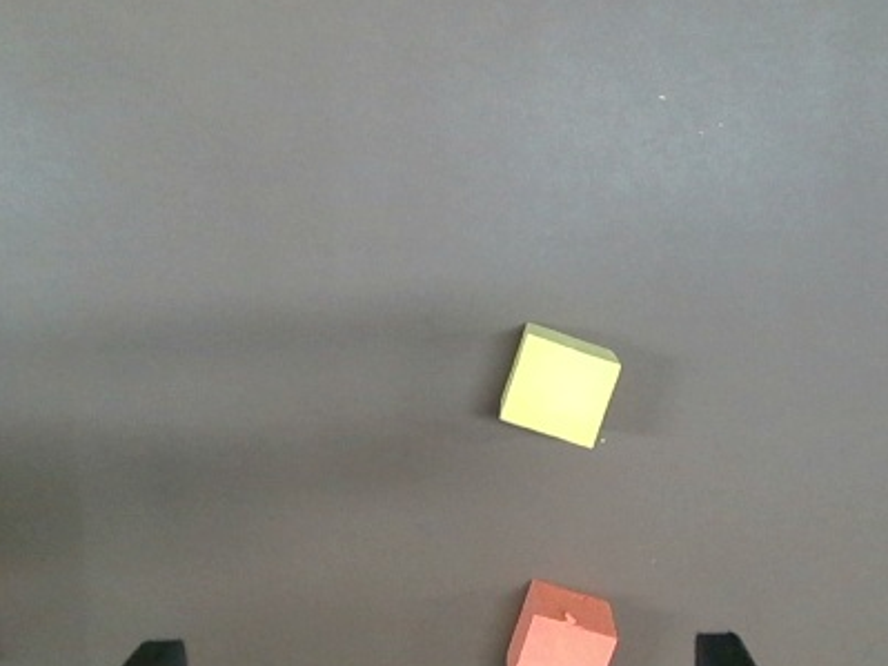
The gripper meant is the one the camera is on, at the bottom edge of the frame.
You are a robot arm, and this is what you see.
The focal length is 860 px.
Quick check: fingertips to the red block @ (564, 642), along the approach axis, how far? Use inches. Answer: 15.3
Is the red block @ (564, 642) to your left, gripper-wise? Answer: No.
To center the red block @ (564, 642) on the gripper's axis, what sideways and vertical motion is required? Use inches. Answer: right by 2.2, down by 7.6
